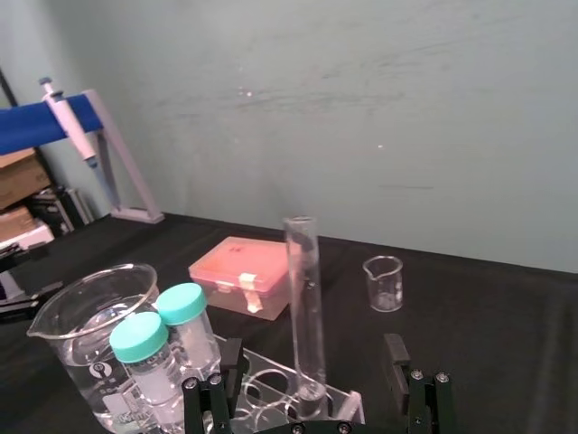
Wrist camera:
(1) hey which is further back, the test tube at column 304, row 299 or the surface at column 319, row 27
Solution: surface at column 319, row 27
(2) Along the viewing direction, how far away is the surface at column 353, row 390 (meters)? Leave out the unit.
Solution: 0.308
(3) Report the depth value at the surface at column 337, row 298. I need it in meters. Leave out the unit.
Solution: 0.421
